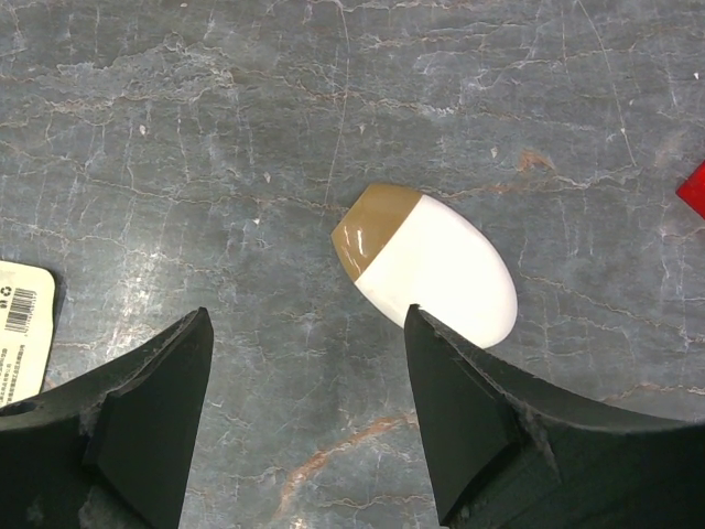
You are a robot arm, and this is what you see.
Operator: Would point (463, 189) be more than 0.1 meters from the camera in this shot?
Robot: yes
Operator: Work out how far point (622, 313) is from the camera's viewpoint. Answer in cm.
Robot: 26.3 centimeters
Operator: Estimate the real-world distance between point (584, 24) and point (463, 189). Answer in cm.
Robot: 11.8 centimeters
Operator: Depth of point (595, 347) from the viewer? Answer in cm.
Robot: 26.0 centimeters
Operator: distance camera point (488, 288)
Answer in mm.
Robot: 237 millimeters
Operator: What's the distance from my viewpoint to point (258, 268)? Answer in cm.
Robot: 24.7 centimeters
